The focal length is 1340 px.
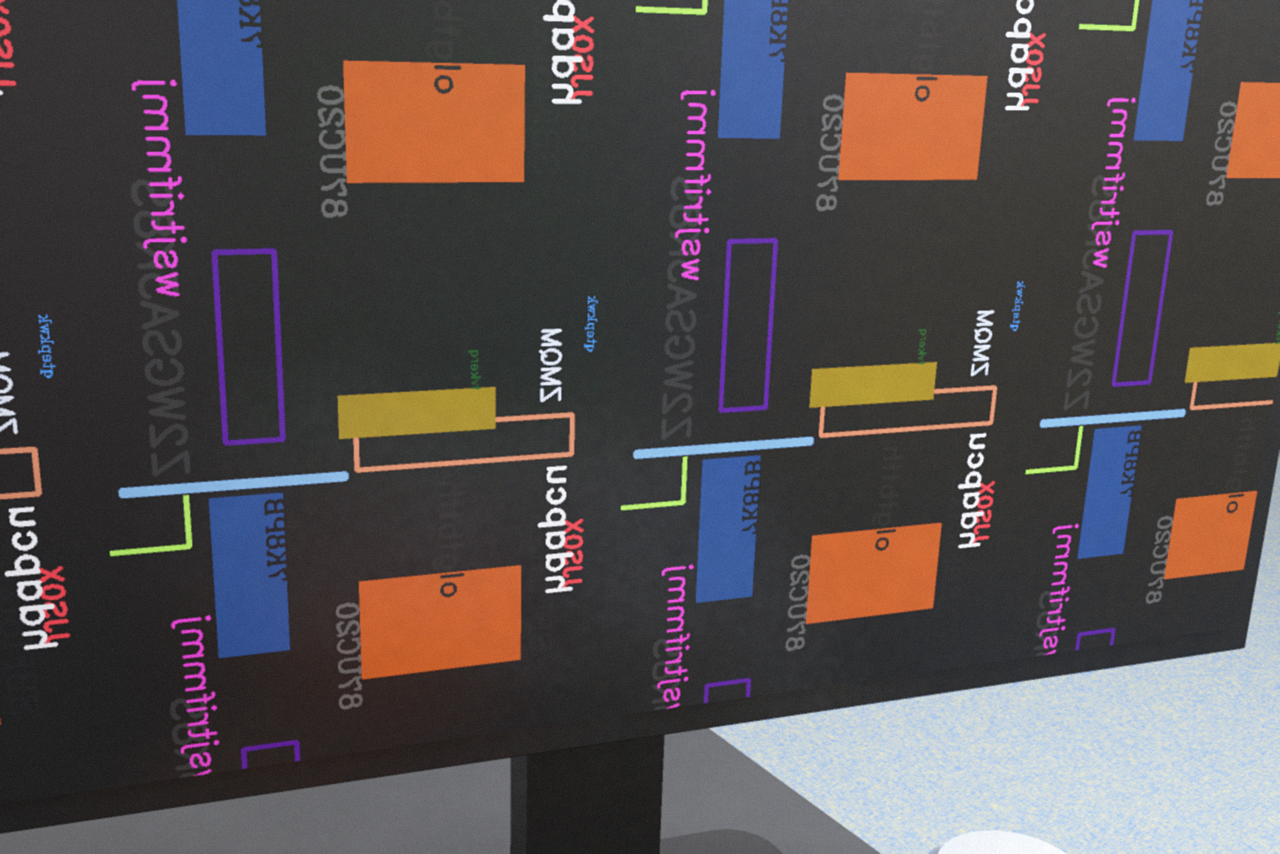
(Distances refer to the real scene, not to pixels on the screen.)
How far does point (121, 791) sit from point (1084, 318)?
1.270 ft

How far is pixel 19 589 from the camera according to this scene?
0.41 metres

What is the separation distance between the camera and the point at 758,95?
44.7 centimetres

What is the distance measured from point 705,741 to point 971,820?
162.5 centimetres

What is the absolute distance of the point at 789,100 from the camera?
1.480ft

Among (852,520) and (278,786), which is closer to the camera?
(278,786)

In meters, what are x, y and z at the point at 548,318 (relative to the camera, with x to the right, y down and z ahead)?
(-0.030, -0.036, 0.444)

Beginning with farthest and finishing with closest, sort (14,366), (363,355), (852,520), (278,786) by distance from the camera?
1. (852,520)
2. (278,786)
3. (363,355)
4. (14,366)

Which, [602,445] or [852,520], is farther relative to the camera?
[852,520]

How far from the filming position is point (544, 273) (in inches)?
17.31

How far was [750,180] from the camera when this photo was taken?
45.4cm

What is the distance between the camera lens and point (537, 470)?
0.46 m

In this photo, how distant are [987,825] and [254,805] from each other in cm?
176.9

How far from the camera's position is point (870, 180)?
47.0 cm

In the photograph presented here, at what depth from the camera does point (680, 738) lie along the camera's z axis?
29.01 inches

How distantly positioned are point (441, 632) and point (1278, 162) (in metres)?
0.37

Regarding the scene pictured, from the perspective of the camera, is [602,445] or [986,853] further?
[602,445]

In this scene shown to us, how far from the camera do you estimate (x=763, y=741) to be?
2426mm

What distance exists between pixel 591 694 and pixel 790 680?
0.08m

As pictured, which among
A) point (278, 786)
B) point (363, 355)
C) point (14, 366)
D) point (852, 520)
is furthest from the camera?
point (852, 520)

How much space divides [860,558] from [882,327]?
91 mm

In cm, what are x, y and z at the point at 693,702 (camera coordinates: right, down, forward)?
(2.0, 10.4, 50.6)

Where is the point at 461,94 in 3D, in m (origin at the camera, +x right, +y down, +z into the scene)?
(-0.055, -0.103, 0.415)
